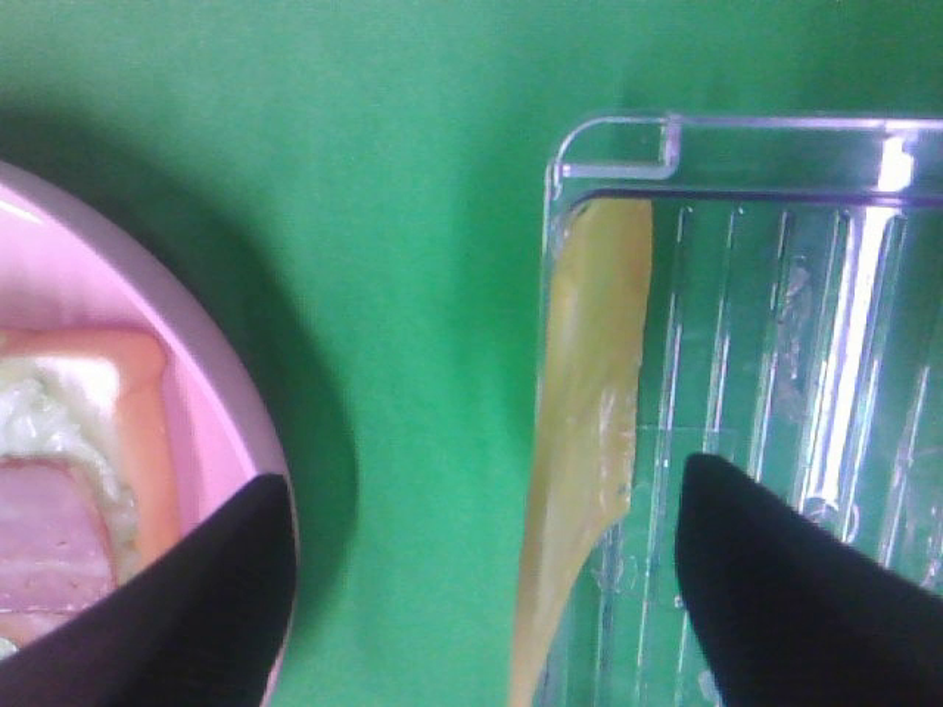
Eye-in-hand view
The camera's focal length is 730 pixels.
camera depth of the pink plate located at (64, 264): 20 centimeters
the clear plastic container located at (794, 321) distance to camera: 18 centimeters
